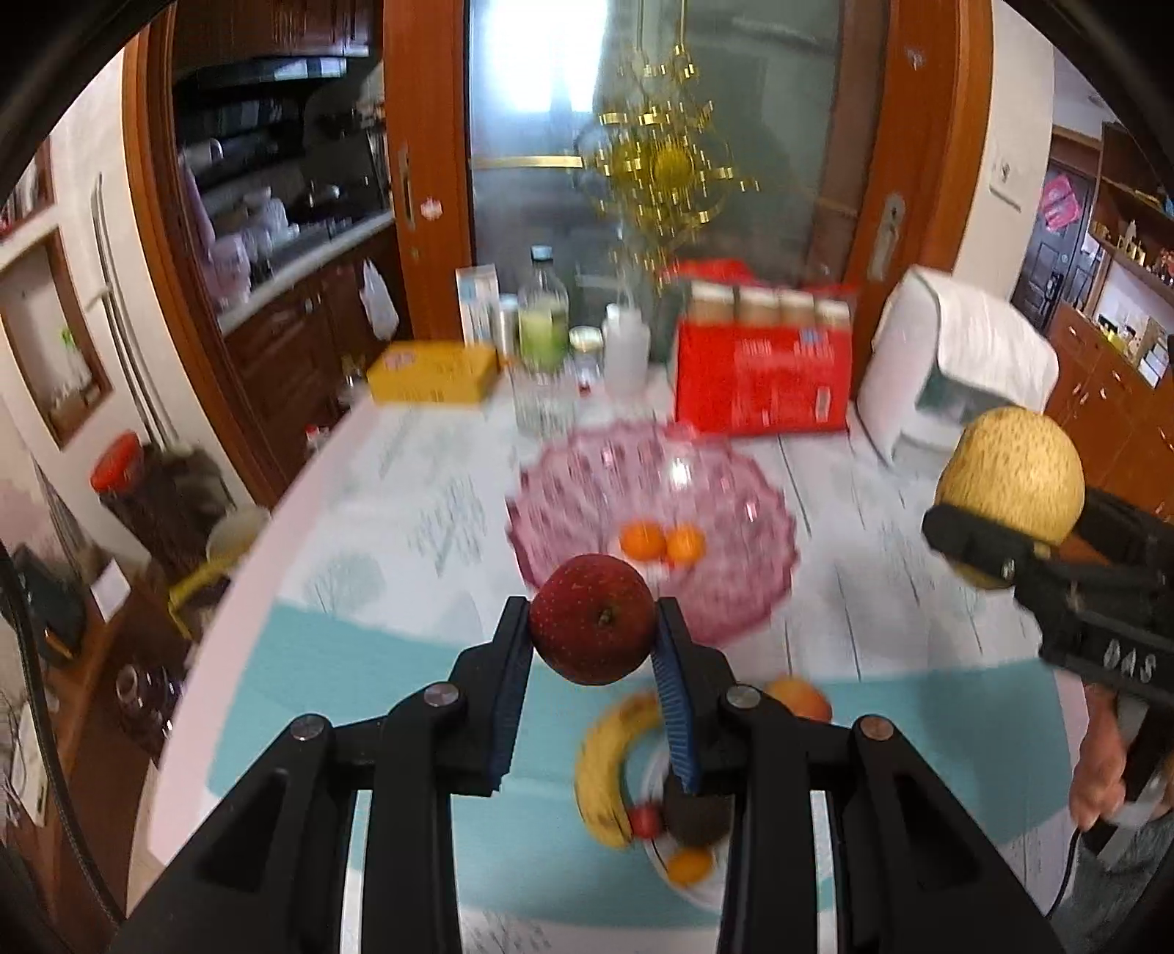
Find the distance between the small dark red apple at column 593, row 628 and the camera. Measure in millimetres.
101 millimetres

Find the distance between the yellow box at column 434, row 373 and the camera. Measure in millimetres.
608 millimetres

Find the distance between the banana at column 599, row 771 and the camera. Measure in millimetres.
290 millimetres

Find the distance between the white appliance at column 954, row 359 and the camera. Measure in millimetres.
401 millimetres

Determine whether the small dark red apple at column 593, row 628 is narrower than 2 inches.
yes

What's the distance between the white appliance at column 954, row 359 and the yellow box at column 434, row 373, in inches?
27.9 inches

